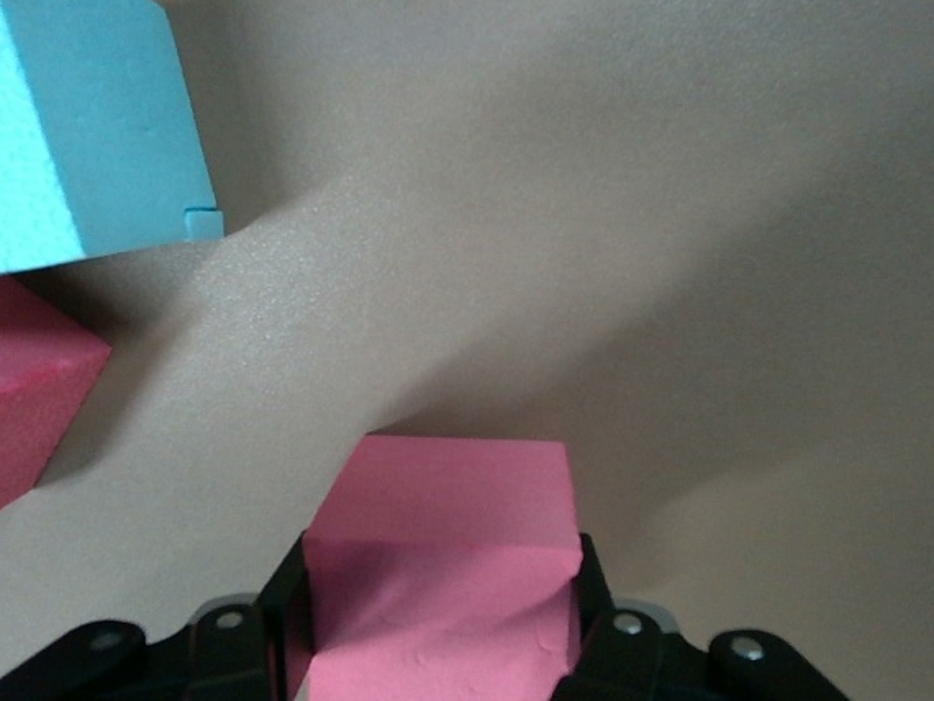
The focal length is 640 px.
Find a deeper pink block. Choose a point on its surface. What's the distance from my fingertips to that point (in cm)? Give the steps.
Where the fingertips would meet: at (445, 582), depth ≈ 16.4 cm
Deeper pink block: at (441, 541), depth ≈ 13.2 cm
Forward = object depth − fingertip depth = 13.2 − 16.4 = -3.2 cm
Right of the fingertips ≈ 0.1 cm
Down from the fingertips ≈ -2.1 cm
Total distance = √(forward² + right² + down²) = √((-3.2)² + 0.1² + (-2.1)²) = 3.8 cm
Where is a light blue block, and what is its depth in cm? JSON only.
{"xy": [81, 164], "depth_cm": 12.0}
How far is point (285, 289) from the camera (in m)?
0.179
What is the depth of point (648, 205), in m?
0.169
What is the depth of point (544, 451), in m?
0.178
